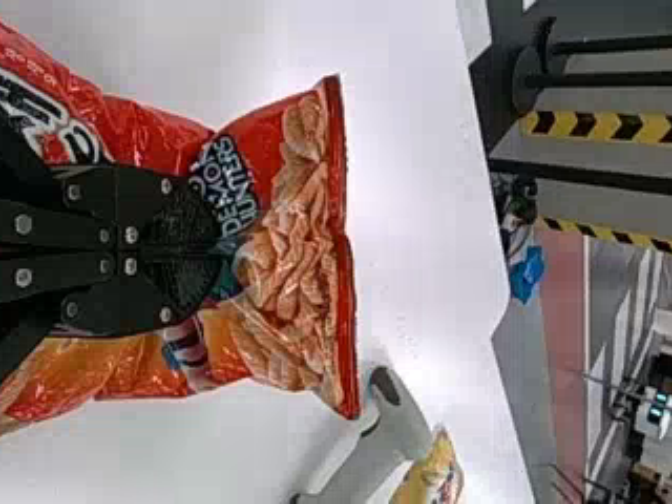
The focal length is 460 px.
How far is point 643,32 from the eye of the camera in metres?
3.48

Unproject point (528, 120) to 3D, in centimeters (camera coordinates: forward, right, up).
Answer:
(222.8, 96.9, 66.2)

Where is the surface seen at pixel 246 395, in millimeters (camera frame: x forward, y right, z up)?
(360, -69, -112)

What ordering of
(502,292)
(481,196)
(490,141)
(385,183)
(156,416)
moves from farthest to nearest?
1. (490,141)
2. (502,292)
3. (481,196)
4. (385,183)
5. (156,416)

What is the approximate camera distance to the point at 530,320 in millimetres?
3107

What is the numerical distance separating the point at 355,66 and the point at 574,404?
5515 millimetres

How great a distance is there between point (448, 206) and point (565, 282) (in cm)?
348.9

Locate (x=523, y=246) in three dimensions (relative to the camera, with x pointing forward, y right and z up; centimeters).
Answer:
(252.9, 107.2, 3.0)

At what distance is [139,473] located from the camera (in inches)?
12.19

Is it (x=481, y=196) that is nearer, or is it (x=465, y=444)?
(x=481, y=196)

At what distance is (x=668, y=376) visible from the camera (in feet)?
28.24

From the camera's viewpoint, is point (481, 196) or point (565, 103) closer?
point (481, 196)

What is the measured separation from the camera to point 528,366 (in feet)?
10.91

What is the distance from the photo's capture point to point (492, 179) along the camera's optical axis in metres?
2.17

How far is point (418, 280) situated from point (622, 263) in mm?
5428

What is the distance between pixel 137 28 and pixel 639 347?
9077 mm

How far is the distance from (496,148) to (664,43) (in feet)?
2.83

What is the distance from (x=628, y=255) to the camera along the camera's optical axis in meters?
5.08

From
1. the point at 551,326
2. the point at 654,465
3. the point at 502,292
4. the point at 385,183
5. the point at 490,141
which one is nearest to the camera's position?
the point at 385,183

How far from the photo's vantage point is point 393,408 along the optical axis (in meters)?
0.43

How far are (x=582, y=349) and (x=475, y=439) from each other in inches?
172.73

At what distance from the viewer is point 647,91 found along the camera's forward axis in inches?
80.44
